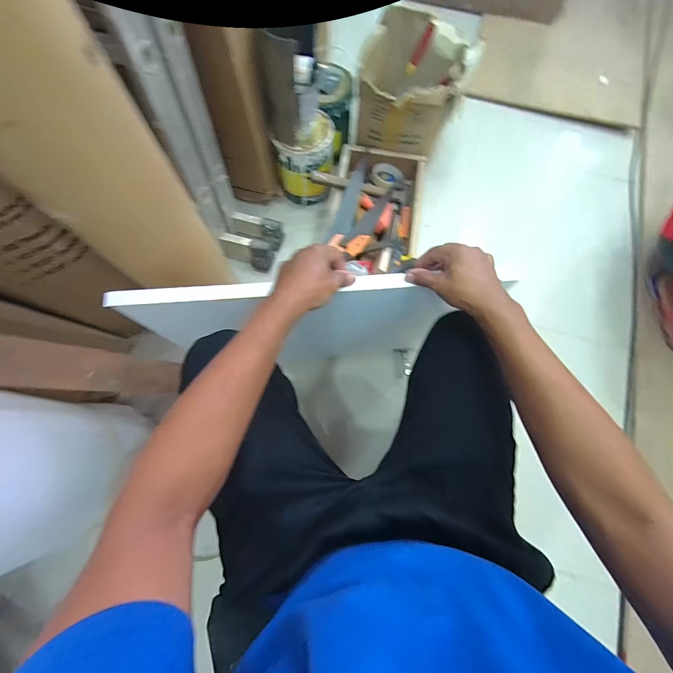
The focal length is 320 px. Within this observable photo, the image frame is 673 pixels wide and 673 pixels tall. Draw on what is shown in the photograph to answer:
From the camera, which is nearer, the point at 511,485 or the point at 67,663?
the point at 67,663

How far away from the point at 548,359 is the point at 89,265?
889 millimetres

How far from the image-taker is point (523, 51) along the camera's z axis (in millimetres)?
1162

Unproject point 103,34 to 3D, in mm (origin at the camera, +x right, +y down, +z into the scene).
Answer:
(-338, -438, 460)

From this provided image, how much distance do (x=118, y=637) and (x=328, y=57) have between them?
1488mm

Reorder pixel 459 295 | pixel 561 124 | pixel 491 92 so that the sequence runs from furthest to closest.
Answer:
pixel 491 92
pixel 561 124
pixel 459 295

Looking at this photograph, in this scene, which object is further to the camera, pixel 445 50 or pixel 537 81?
pixel 537 81

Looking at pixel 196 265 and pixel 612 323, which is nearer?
pixel 196 265

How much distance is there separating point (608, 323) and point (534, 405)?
0.82 metres

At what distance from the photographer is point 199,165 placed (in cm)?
70.8

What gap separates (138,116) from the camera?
1.412 ft

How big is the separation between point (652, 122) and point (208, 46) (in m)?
1.52

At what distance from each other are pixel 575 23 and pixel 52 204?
179.1 cm

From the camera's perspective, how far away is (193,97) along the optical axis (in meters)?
0.62

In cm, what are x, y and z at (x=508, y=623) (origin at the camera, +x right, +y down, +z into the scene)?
(13.0, 21.7, 24.0)

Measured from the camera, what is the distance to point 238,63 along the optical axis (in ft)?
2.07

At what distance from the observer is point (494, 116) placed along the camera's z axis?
1.19 m

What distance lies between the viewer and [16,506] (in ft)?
1.53

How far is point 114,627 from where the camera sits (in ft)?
0.60

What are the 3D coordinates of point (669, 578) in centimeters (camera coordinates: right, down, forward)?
(25.2, 18.3, 24.0)

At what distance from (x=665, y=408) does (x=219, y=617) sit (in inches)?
43.16

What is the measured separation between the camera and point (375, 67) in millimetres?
856

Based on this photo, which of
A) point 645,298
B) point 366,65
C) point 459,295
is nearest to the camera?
point 459,295
